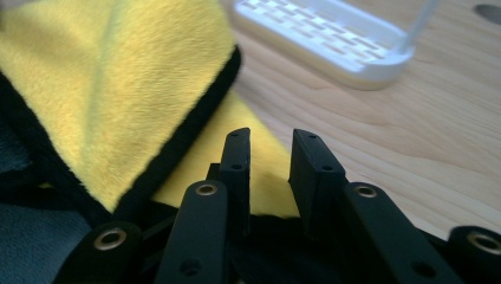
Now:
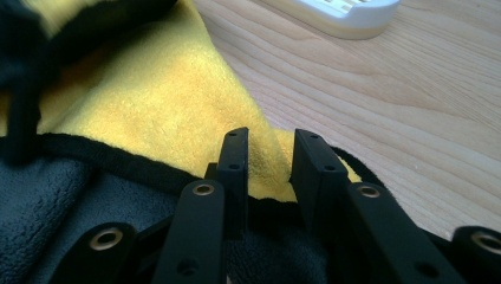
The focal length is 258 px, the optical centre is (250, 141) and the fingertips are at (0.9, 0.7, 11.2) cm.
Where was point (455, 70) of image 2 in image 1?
[461, 123]
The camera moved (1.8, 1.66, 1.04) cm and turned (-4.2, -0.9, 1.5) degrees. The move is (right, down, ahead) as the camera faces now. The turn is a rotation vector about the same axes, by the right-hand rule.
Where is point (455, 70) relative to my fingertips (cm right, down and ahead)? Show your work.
In image 1: (461, 123)
Lens distortion: small
Corrected for the turn = (461, 123) rotated by (4.2, 0.9, -1.5) degrees = (469, 98)
Parallax in y = 98 − 70 = 28 px
Pixels from centre = 98 − 141 = -43 px
Depth = (focal length × move down − pixels from centre × move ahead) ÷ parallax = (258 × 1.66 − (-43) × 1.04) ÷ 28 = (428.28 − (-44.72)) ÷ 28 = 473 ÷ 28 = 16.9 cm
Right of the camera ≈ 13.6 cm
Down from the camera ≈ -4.7 cm
From the fingertips = (right, down, depth) − fingertips = (13.6, -4.7, 16.9) − (0.9, 0.7, 11.2) = (12.7, -5.4, 5.7) cm
Between the fingers? no
